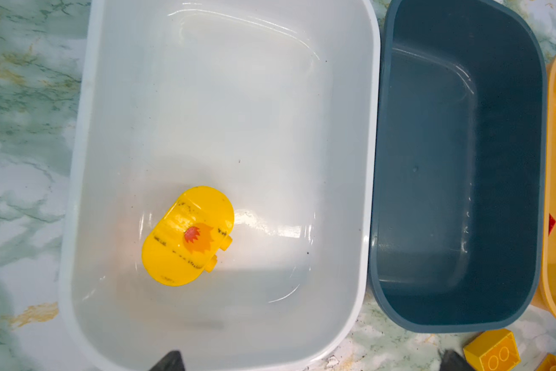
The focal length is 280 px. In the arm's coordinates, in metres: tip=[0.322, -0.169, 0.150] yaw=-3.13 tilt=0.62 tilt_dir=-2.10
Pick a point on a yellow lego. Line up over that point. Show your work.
Yellow lego: pixel (189, 234)
Spot straight below the gripper: (245, 283)
Error right in the image ≈ -0.041 m
Error up in the image ≈ 0.037 m
Image right, in the arm's axes = (cos(yaw), sin(yaw)) = (cos(-3.13), sin(-3.13)) = (-1.000, -0.012)
Image up, in the arm's axes = (-sin(yaw), cos(yaw)) = (0.012, -1.000)
Move = error right · image right + error up · image up = -0.041 · (-1.000, -0.012) + 0.037 · (0.012, -1.000) = (0.041, -0.037) m
New position = tip + move = (0.322, -0.169) + (0.041, -0.037) = (0.363, -0.206) m
Distance to move = √(0.041² + (-0.037)²) = 0.055 m
Already lined up (within 0.02 m)? 0.055 ≥ 0.02, so no
